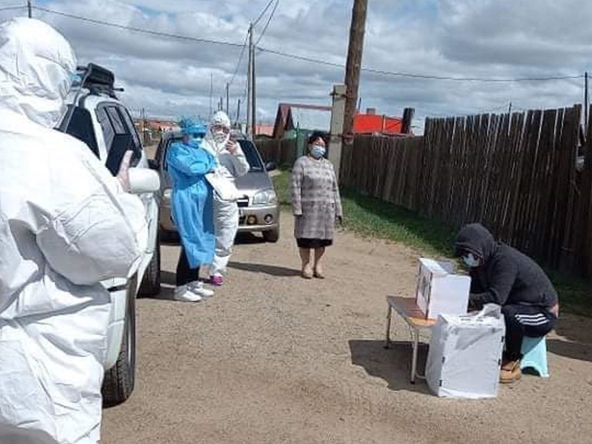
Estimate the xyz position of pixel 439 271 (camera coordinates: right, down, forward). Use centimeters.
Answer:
(99, 34, 526)

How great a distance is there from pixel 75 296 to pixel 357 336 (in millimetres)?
4432

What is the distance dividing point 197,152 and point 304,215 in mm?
1775

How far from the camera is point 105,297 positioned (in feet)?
7.07

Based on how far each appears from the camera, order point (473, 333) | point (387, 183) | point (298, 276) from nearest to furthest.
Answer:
1. point (473, 333)
2. point (298, 276)
3. point (387, 183)

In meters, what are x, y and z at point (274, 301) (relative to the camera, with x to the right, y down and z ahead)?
(-0.21, 0.77, 7.42)

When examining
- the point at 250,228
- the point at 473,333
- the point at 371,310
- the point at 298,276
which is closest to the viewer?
the point at 473,333

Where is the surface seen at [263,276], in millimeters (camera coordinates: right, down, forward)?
(-374, 617, 8673)

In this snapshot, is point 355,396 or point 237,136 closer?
point 355,396

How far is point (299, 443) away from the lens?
4.13 m

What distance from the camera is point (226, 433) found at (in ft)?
13.8

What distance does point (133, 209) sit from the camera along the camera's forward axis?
2.20 meters

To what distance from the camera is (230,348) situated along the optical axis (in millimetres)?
5795

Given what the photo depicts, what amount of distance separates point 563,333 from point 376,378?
94.4 inches

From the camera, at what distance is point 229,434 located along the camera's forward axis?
165 inches

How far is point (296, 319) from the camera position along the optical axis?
6742 mm

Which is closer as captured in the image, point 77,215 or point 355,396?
point 77,215

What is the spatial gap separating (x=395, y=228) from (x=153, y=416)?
9.37m

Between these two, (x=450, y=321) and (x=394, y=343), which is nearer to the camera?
(x=450, y=321)

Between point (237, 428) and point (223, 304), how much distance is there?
2.93 metres

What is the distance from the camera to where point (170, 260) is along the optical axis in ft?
30.9

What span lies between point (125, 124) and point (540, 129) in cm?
625

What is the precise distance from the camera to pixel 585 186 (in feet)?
29.3
